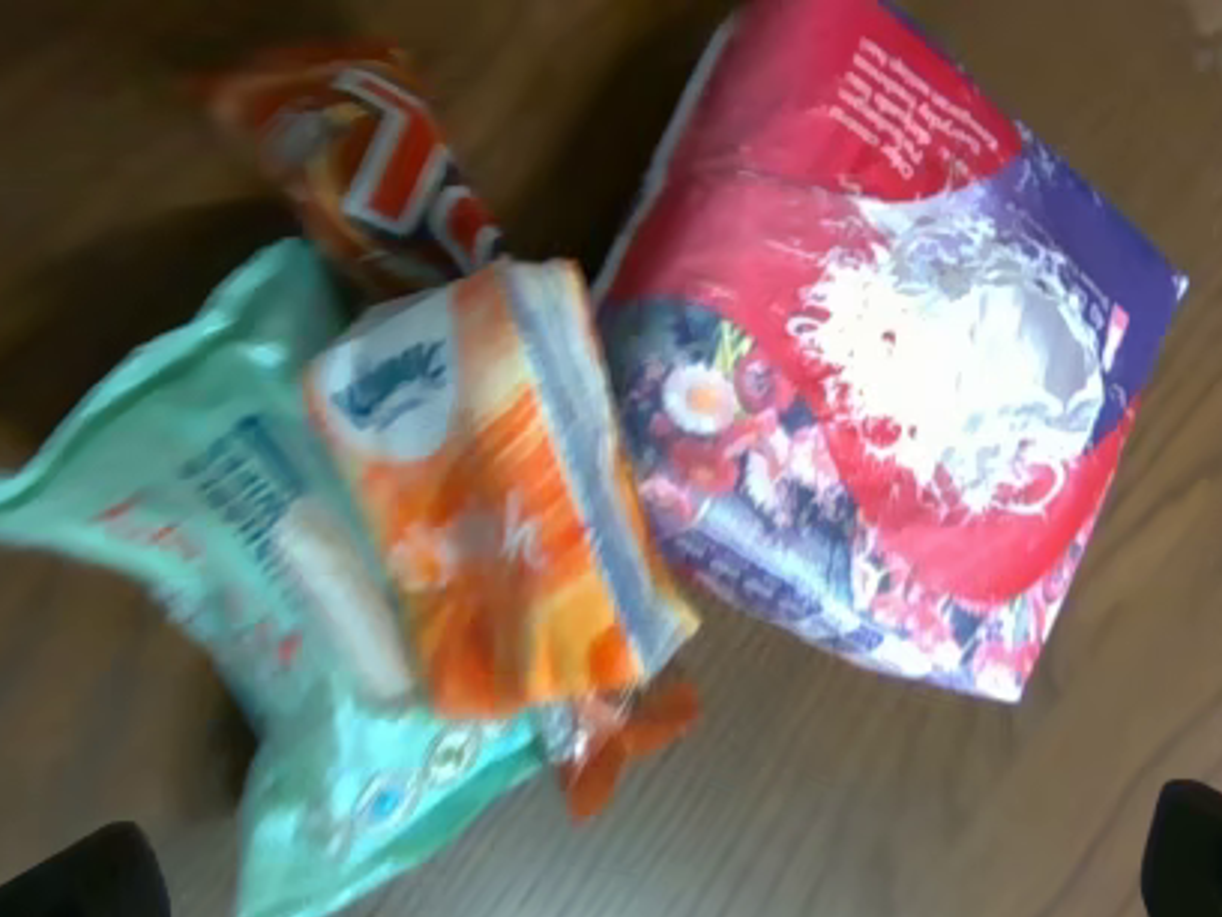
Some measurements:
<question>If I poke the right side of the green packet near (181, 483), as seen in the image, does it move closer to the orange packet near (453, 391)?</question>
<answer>no</answer>
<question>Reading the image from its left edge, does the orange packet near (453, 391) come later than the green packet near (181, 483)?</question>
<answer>yes</answer>
